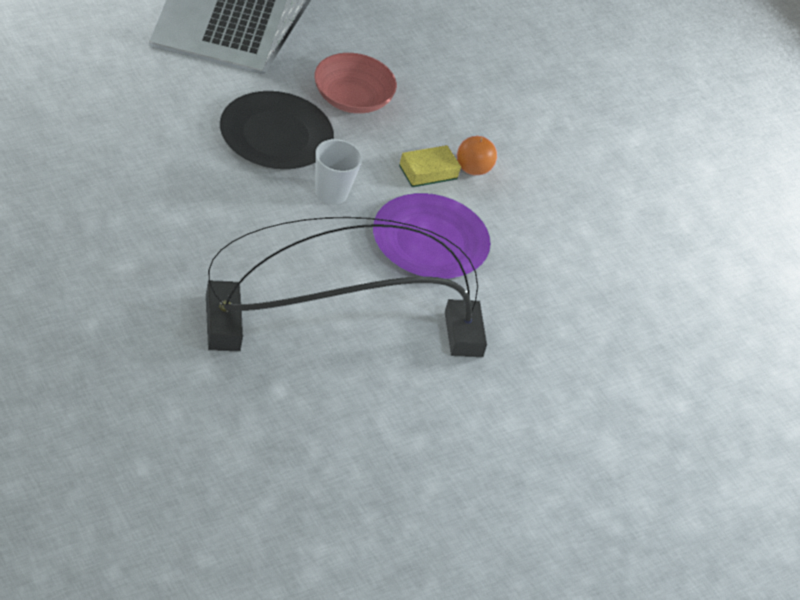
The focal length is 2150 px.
- deeper of the bowl near (355, 82) and the spot at pixel (218, 513): The bowl near (355, 82)
- depth of the plate near (424, 249): 3.94 m
- the sponge near (429, 166) camera distance: 4.05 m
- camera depth of the spot at pixel (10, 454): 3.46 m
